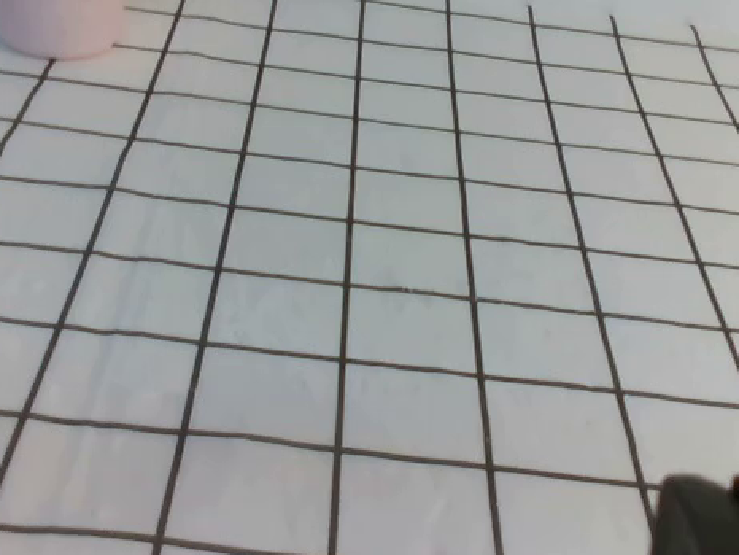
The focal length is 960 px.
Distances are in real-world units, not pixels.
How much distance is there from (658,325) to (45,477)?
220 mm

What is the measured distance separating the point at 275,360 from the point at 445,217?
0.347 ft

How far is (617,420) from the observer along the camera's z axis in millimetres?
321

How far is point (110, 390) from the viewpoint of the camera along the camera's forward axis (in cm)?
29.5

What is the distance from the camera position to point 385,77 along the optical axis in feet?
1.485

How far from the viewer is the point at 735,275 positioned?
15.21 inches

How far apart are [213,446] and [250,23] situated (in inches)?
9.97

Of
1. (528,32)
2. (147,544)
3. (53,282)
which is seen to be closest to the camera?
(147,544)

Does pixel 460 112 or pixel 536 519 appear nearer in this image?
pixel 536 519

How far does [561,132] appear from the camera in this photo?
44.1cm

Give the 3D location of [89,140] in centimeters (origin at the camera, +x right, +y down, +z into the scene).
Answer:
(-11.2, -5.5, 38.2)

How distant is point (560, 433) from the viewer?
12.32 inches

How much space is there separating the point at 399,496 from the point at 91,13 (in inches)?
10.19

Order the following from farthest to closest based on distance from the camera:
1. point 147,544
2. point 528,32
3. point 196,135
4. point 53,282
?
1. point 528,32
2. point 196,135
3. point 53,282
4. point 147,544

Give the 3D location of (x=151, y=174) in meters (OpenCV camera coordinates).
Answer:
(-0.085, -0.041, 0.374)

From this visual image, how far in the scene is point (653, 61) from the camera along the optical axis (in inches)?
19.77

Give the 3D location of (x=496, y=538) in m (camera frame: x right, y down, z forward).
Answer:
(0.037, 0.076, 0.281)

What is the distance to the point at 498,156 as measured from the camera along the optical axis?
16.55 inches

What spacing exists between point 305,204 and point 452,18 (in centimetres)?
17.8

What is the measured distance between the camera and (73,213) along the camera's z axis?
0.350 meters

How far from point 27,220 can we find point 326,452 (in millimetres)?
142

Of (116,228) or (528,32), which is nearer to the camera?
(116,228)

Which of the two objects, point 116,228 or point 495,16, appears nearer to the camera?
point 116,228
